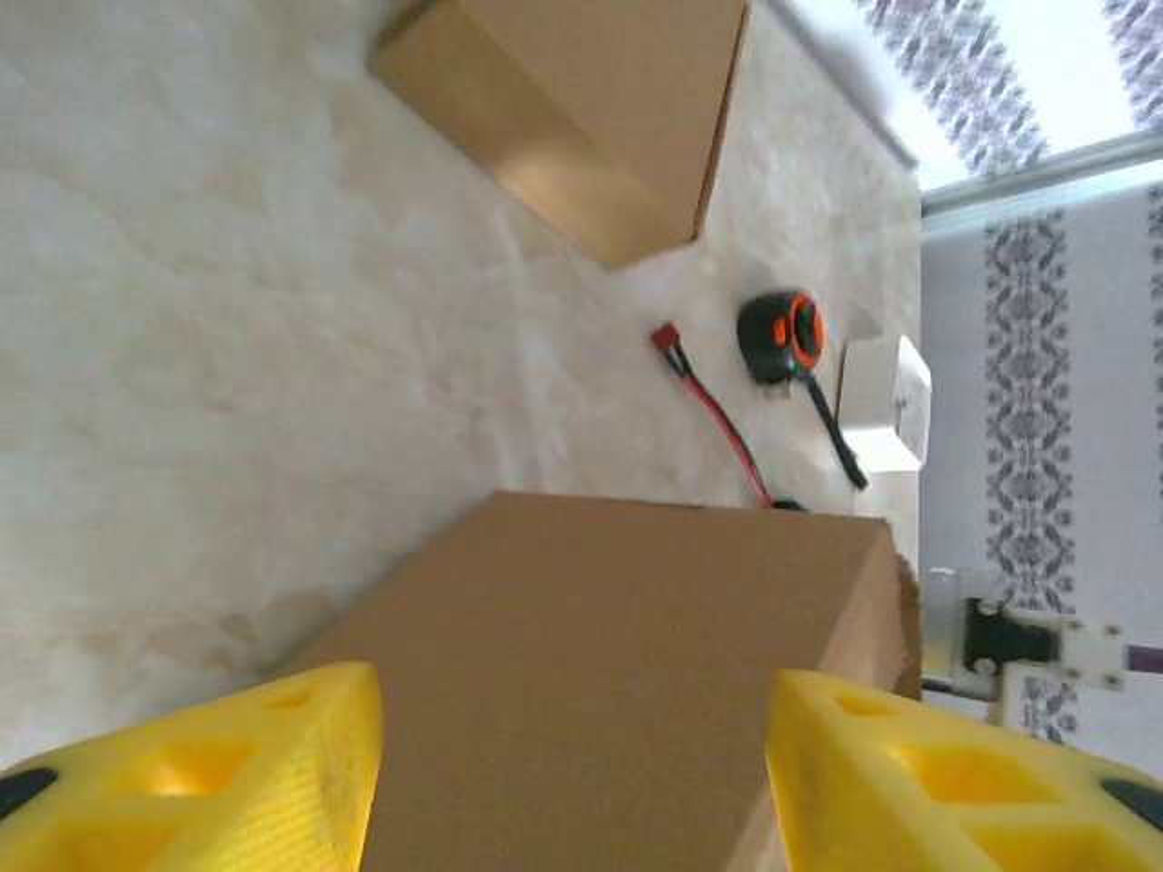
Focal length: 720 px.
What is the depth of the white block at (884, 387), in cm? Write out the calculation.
True span ≈ 10.5 cm
Edges: (884, 336), (884, 471)
Apparent span = 471 - 336 = 135 px
Distance from the camera = focal length * true span / apparent span = 720 * 10.5 / 135 = 56.0 cm
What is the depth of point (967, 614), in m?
0.226
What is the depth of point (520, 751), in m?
0.159
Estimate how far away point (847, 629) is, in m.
0.170
